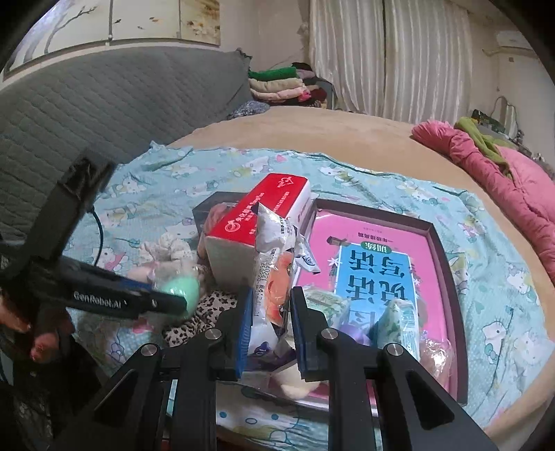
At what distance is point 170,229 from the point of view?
373 mm

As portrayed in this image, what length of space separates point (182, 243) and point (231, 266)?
130 mm

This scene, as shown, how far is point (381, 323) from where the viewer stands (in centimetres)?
18.4

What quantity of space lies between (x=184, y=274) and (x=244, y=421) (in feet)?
0.559

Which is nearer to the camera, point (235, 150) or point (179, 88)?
point (235, 150)

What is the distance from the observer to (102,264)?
295mm

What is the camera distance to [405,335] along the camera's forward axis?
147 mm

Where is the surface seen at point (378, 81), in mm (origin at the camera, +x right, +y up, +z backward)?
(1300, 1937, -1893)

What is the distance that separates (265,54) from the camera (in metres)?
1.966

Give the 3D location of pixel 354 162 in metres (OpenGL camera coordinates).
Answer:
(0.244, 0.227, -0.585)

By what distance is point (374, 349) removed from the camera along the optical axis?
0.067 m

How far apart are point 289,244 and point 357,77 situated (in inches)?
113.79

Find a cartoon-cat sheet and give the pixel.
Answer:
[486, 278]

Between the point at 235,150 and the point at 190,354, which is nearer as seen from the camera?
the point at 190,354

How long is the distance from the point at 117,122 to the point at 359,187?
89.4 centimetres

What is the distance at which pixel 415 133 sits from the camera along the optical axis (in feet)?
2.866

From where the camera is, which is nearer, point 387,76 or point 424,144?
point 424,144

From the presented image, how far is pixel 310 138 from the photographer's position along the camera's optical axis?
30.15 inches

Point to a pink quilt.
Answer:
(529,199)

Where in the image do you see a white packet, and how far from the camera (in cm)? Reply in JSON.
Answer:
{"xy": [271, 261], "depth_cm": 11.9}

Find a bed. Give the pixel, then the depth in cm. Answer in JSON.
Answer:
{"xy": [347, 125], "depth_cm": 102.2}
